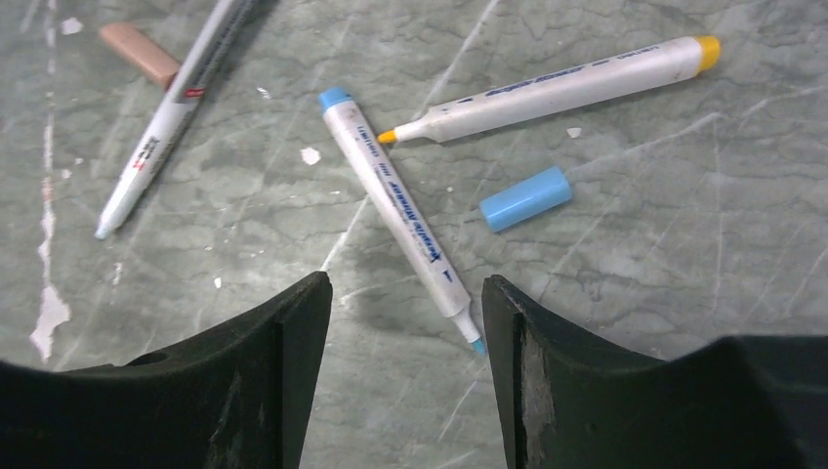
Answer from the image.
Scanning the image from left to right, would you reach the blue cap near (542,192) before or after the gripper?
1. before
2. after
2
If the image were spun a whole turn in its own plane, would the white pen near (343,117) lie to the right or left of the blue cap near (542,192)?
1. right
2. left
2
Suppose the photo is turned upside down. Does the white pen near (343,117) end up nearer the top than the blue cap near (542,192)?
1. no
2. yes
1
